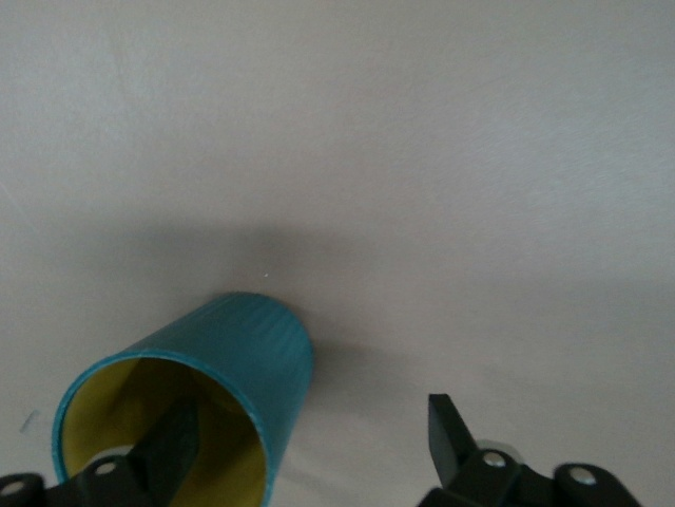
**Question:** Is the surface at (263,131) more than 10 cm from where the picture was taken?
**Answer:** Yes

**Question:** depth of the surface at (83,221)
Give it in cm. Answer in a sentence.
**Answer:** The surface at (83,221) sits about 22.6 cm away.

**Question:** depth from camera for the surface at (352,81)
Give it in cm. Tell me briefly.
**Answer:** Maybe 20.2 cm.

